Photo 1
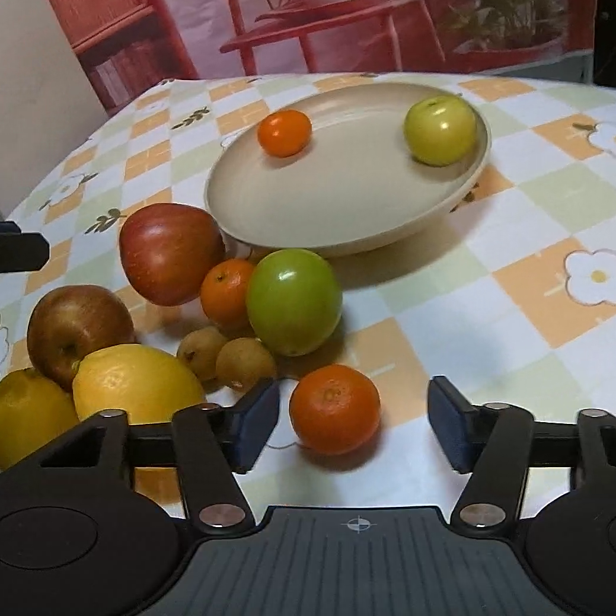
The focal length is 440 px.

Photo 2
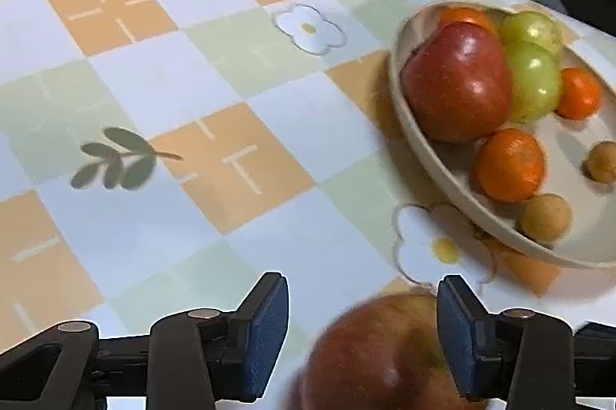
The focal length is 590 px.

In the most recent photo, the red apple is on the right.
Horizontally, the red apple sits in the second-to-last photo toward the left.
